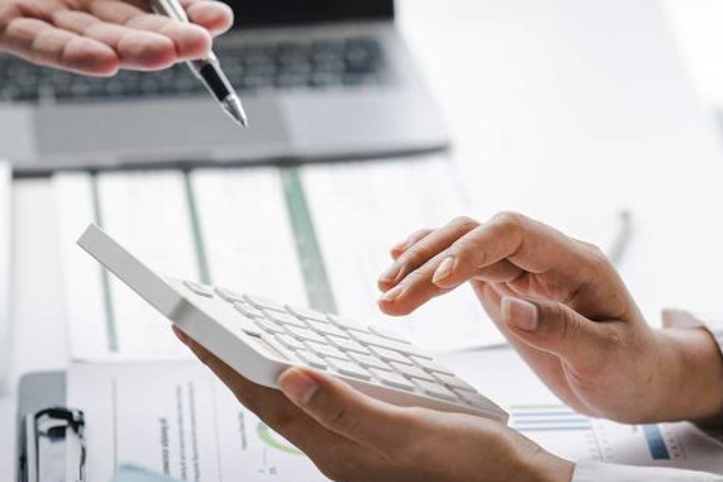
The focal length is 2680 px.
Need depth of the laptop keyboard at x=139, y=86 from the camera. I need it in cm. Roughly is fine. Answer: Depth: 151 cm.
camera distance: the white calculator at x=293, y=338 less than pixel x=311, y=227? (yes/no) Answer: Yes
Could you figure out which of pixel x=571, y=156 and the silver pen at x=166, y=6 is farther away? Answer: Pixel x=571, y=156 is further away.
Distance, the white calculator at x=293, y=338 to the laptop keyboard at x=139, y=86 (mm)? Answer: That's roughly 434 mm.
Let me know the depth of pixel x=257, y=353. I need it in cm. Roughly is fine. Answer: I'd say 104 cm.
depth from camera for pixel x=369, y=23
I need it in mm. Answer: Approximately 1550 mm.
